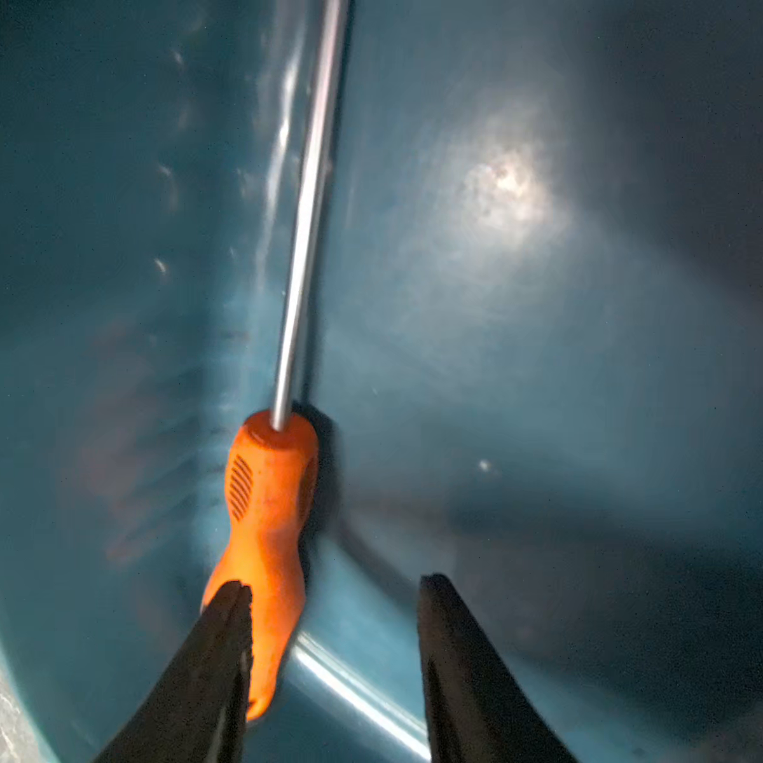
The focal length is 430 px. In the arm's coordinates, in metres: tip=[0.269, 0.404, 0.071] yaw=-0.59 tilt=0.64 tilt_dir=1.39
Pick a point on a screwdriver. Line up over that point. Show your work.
Screwdriver: pixel (267, 528)
Spot straight below the gripper: (355, 581)
Offset right in the image ≈ -0.019 m
Offset up in the image ≈ 0.015 m
Image right, in the arm's axes = (cos(yaw), sin(yaw)) = (cos(-0.59), sin(-0.59)) = (0.831, -0.556)
Image up, in the arm's axes = (-sin(yaw), cos(yaw)) = (0.556, 0.831)
Move = offset right · image right + offset up · image up = -0.019 · (0.831, -0.556) + 0.015 · (0.556, 0.831) = (-0.007, 0.023) m
Goal = tip + move = (0.269, 0.404) + (-0.007, 0.023) = (0.262, 0.427) m
Length of the move = √((-0.007)² + 0.023²) = 0.024 m
Already lined up (within 0.02 m)? 0.024 ≥ 0.02, so no
